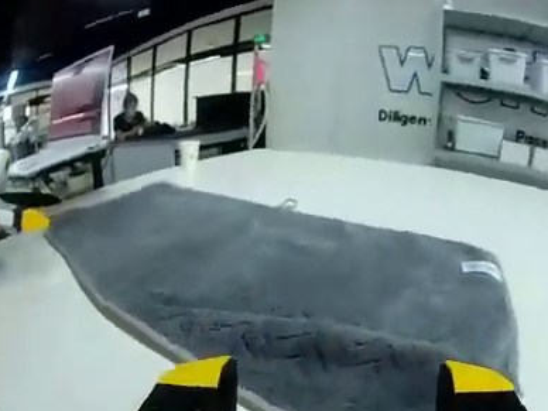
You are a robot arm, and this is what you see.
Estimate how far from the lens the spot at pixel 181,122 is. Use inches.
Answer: 184.1 in.
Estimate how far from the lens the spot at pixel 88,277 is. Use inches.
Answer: 12.1 in.
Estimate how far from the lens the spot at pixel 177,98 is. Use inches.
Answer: 182.2 in.
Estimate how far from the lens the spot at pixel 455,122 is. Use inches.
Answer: 75.4 in.
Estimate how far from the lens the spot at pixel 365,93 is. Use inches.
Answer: 101.5 in.
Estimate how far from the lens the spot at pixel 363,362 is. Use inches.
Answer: 6.9 in.
